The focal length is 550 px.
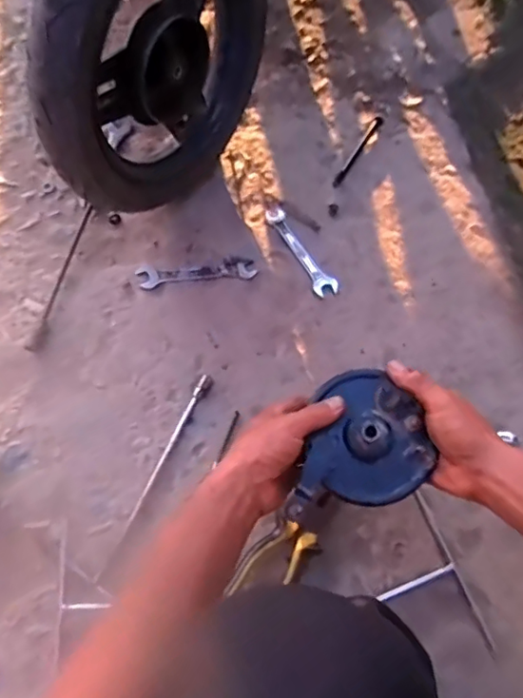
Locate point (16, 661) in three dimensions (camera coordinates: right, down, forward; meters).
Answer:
(-0.266, 0.339, 0.596)

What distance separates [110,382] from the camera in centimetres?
69.2

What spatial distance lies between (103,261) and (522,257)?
58.1cm

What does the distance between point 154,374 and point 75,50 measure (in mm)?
363

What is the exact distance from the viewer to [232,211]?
79.3 centimetres

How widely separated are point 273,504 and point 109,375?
0.311 metres

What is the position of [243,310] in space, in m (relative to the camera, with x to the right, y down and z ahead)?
(-0.023, -0.051, 0.726)

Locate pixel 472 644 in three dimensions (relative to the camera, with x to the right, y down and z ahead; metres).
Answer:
(0.228, 0.320, 0.595)

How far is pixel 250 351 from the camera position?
70.3 cm

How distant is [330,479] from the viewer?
508mm

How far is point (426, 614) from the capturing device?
60.5 centimetres

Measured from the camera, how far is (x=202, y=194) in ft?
2.586

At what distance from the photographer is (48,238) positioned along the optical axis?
771 millimetres

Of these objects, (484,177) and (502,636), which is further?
(484,177)

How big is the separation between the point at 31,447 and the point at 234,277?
0.334m

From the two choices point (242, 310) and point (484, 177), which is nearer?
point (242, 310)

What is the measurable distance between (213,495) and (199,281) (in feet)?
1.182

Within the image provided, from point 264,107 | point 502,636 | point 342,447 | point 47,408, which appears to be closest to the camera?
point 342,447

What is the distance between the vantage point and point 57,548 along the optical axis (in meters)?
0.624

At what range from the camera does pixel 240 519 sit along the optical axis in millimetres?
454

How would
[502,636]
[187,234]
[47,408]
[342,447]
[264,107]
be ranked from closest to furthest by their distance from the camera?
[342,447] → [502,636] → [47,408] → [187,234] → [264,107]

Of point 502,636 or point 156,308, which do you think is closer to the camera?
point 502,636

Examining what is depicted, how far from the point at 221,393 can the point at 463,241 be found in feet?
1.356
